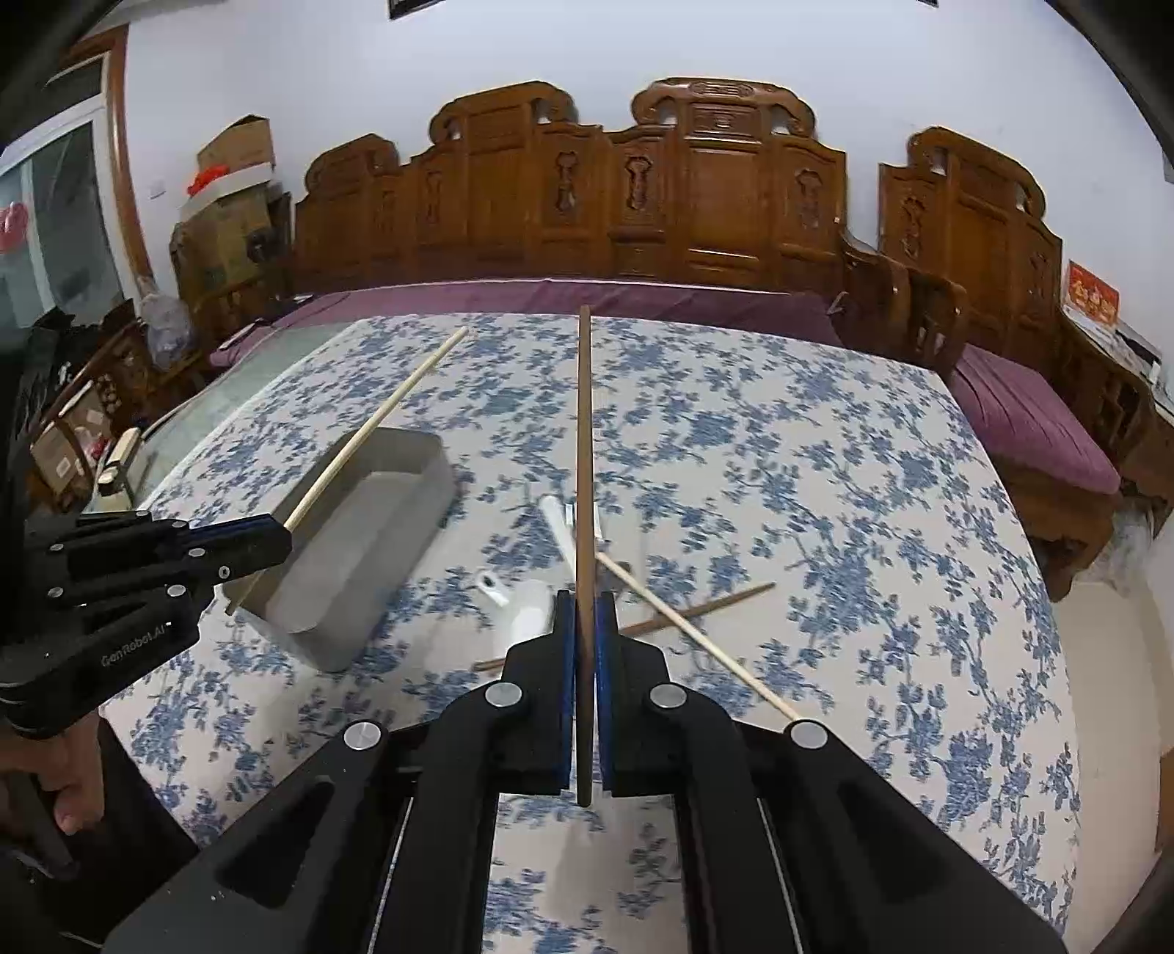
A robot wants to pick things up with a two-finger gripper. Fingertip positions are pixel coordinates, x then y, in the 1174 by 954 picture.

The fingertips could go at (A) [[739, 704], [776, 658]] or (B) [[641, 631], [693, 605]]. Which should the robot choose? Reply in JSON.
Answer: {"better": "B", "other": "misses"}

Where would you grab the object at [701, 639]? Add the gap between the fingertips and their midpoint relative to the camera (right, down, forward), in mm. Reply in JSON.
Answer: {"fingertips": [[652, 631], [682, 605]], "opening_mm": 29, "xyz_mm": [55, 80, 285]}

